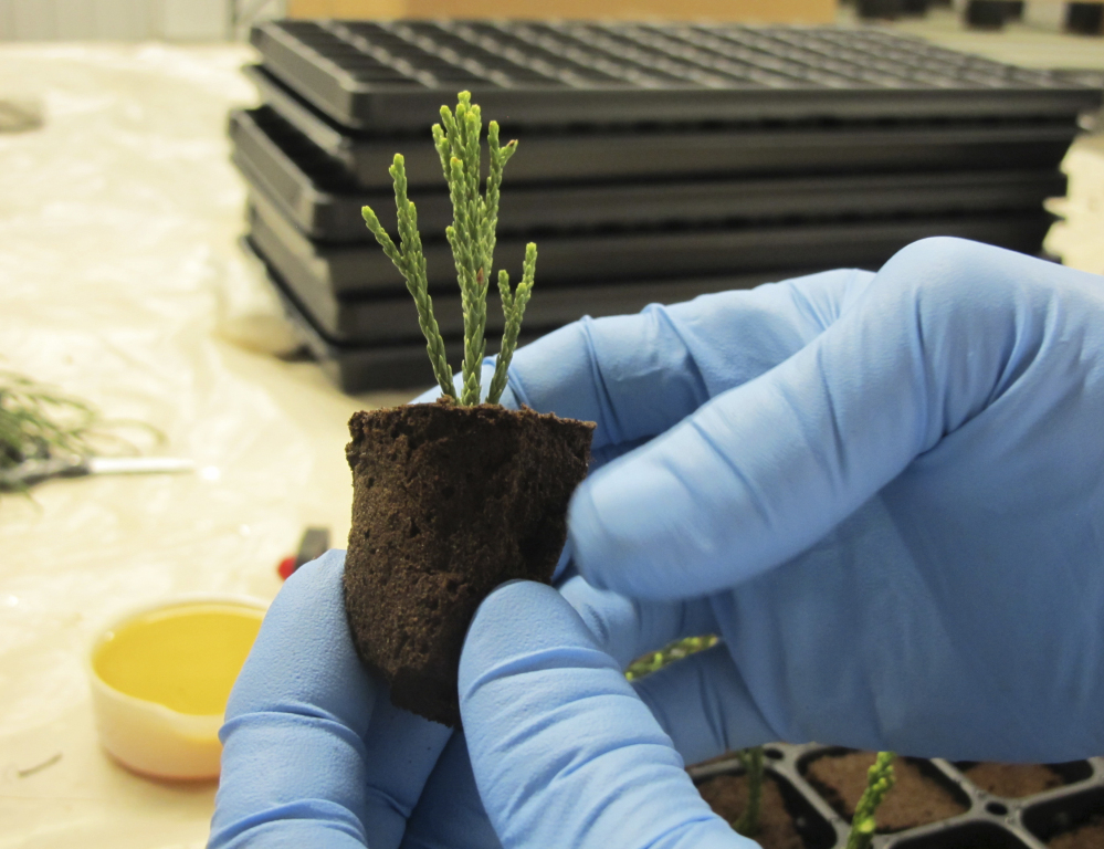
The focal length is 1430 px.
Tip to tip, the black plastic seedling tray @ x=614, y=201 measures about 48.9 cm.
